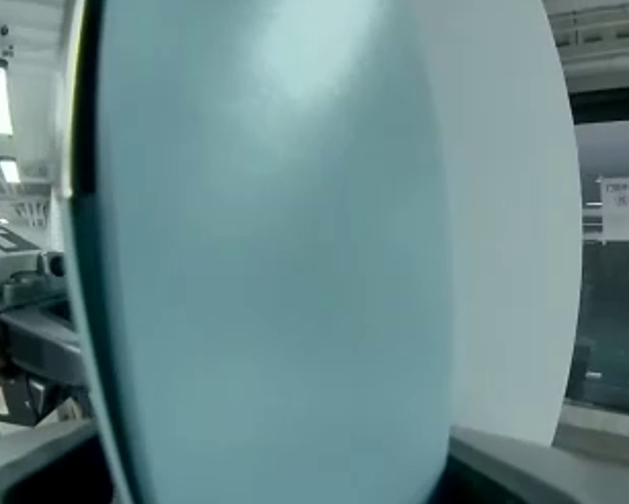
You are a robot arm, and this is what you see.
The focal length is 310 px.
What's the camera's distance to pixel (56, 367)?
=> 128 millimetres
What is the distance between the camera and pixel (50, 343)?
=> 127 millimetres
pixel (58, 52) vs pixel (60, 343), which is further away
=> Pixel (58, 52)
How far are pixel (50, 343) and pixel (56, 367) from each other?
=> 15 millimetres
